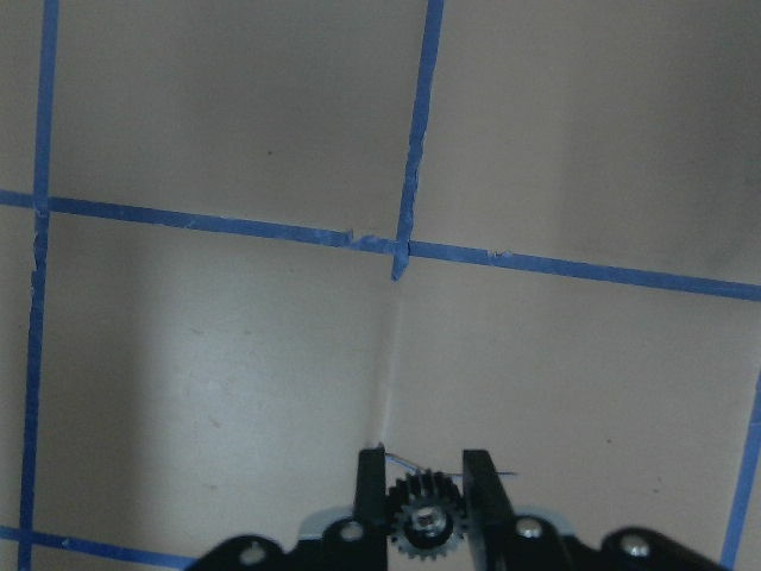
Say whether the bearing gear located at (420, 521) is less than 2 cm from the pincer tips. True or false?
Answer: True.
